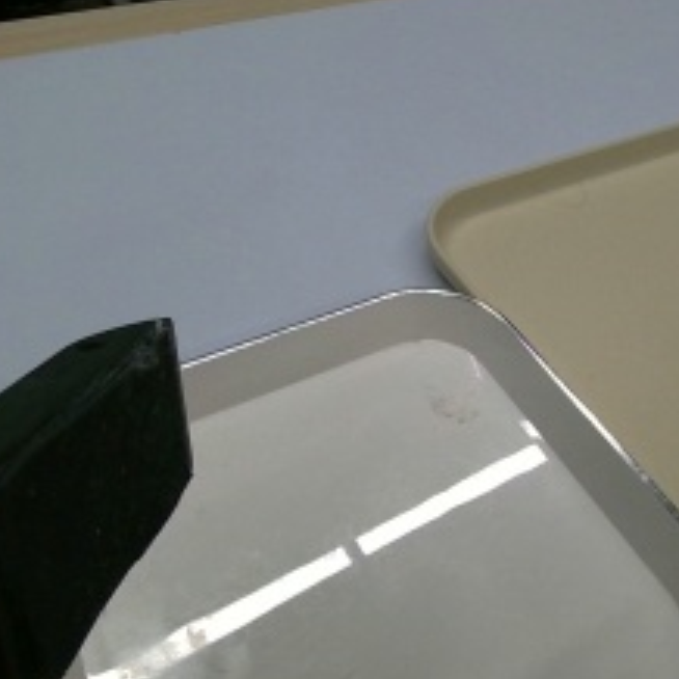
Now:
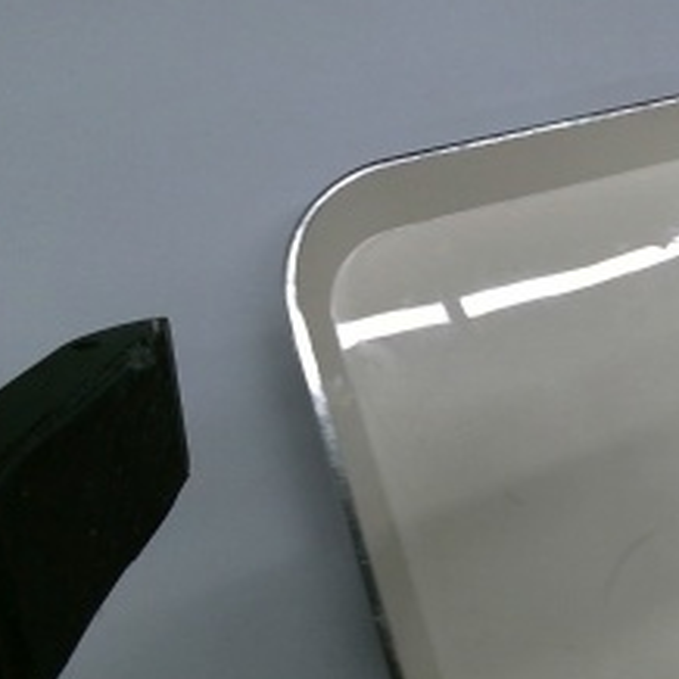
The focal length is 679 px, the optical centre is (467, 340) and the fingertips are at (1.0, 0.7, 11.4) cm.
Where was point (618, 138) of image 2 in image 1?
[324, 339]
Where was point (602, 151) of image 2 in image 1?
[313, 351]
